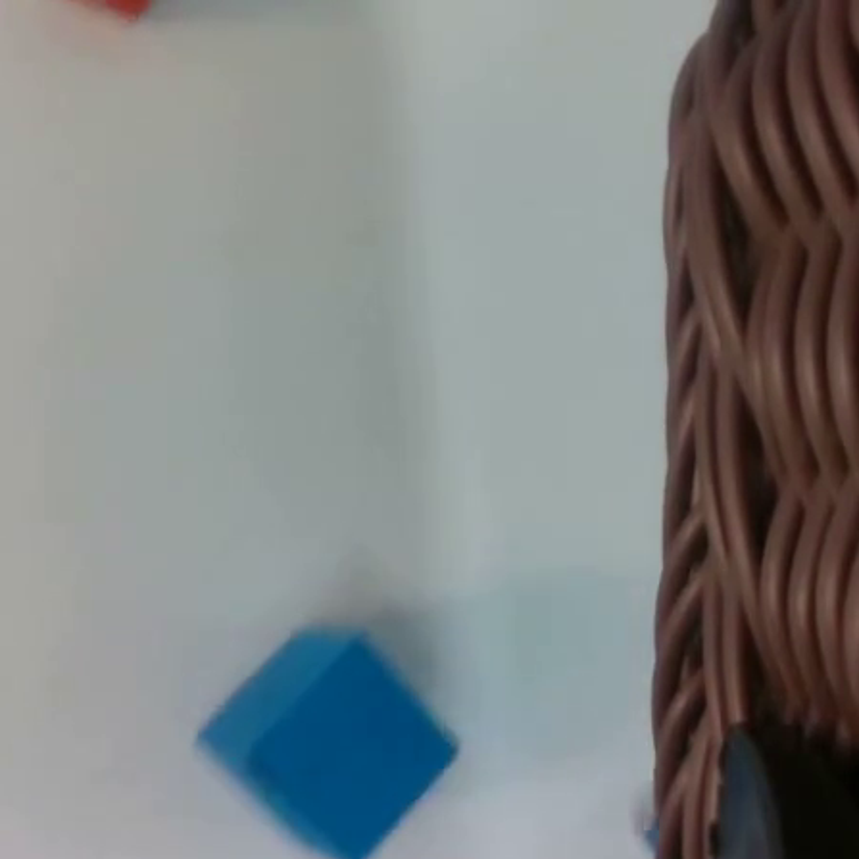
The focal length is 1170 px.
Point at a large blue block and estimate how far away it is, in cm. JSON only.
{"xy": [325, 731], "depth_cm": 32.7}
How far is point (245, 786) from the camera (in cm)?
35.2
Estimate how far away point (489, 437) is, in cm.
41.3
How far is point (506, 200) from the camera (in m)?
0.423
